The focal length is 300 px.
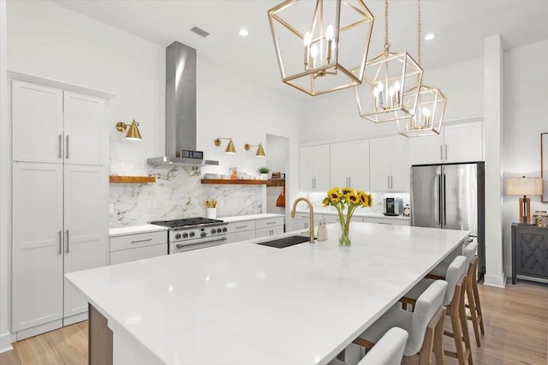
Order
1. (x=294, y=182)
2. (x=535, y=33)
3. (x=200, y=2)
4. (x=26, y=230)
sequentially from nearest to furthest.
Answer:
(x=26, y=230) → (x=200, y=2) → (x=535, y=33) → (x=294, y=182)

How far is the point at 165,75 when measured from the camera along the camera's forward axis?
4.51 m

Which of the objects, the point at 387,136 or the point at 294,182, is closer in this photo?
the point at 387,136

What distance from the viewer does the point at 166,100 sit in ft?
14.7

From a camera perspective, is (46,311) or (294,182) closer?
(46,311)

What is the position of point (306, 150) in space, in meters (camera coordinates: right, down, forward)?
(0.73, -0.73, 6.84)

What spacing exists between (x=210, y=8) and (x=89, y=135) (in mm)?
2016

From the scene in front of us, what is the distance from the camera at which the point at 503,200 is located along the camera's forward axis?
4.61 meters

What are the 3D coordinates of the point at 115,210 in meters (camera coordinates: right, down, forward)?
(-2.05, 0.36, 3.89)

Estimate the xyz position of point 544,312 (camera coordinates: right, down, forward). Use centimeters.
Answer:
(303, 146, 338)

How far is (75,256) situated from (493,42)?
5976mm

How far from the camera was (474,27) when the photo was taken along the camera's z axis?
4008 millimetres

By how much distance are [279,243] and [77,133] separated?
7.96 feet

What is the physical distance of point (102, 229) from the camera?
10.9 ft

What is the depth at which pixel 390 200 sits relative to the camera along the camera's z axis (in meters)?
5.52

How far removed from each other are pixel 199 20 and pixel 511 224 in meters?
5.20

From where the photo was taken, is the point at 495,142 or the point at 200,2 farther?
the point at 495,142

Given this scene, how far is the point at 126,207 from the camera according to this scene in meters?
4.00

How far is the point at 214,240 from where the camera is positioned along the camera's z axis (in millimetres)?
4273

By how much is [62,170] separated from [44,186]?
0.73ft

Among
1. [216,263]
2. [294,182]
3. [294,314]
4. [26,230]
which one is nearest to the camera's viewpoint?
[294,314]

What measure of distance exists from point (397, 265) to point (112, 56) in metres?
4.18

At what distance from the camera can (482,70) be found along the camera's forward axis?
4.88 meters
